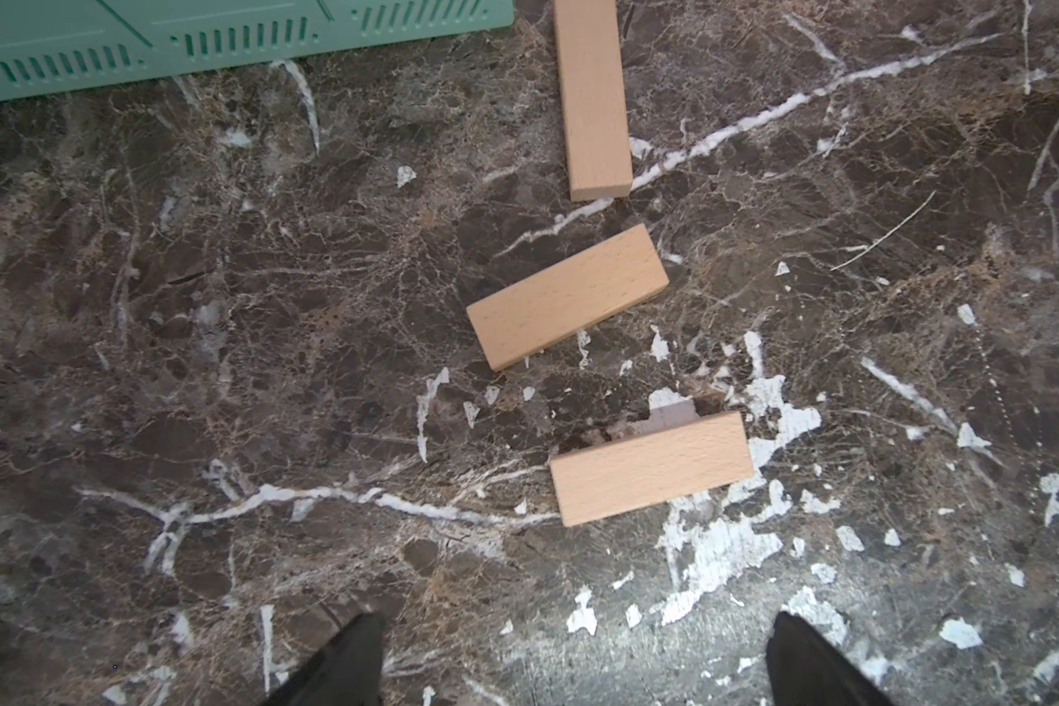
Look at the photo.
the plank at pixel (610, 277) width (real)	30 mm
